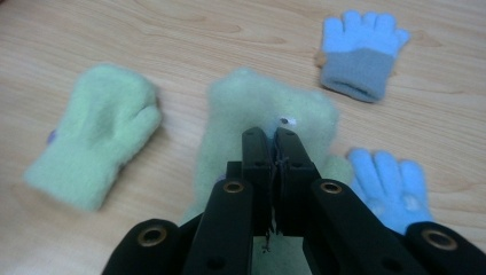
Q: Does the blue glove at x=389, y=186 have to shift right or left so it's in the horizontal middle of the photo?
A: left
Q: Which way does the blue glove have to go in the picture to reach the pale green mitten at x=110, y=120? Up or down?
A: up
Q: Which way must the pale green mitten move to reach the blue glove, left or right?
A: right
